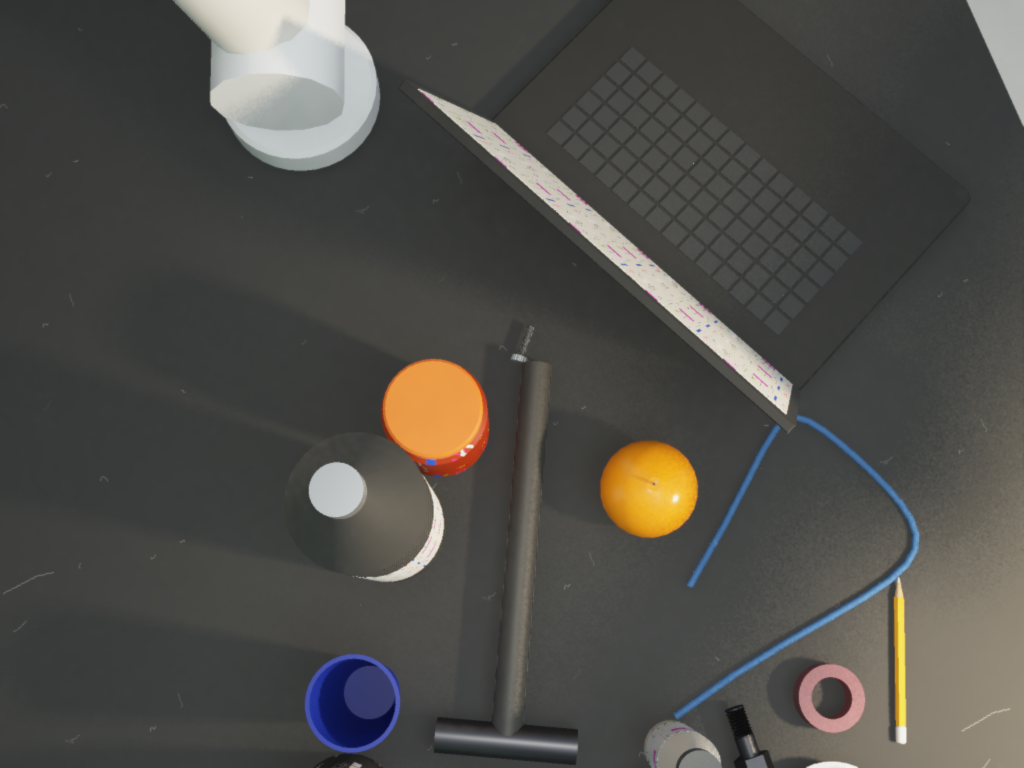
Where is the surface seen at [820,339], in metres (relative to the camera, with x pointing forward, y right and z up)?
(0.950, 0.258, 0.037)

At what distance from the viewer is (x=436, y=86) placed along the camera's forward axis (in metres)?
1.005

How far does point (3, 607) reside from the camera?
0.916 metres

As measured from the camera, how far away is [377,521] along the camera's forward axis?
2.170ft

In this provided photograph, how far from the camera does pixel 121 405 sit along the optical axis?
94.9 cm

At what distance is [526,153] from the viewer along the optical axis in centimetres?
95.2

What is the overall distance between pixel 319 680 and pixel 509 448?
24.6 centimetres

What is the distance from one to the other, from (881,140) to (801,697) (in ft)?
1.559

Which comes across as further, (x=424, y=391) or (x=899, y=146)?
(x=899, y=146)

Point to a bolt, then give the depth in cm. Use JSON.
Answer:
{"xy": [746, 741], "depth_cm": 87.9}

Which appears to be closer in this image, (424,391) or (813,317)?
(424,391)

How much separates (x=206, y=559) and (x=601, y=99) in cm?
51.3

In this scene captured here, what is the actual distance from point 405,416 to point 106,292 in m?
0.312

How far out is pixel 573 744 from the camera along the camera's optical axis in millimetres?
872

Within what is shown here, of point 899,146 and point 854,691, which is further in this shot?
point 899,146

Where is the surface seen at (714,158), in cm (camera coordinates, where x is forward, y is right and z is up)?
(97.9, 17.4, 19.4)

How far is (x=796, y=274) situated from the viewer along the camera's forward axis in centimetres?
95.9

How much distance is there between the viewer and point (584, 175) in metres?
0.977
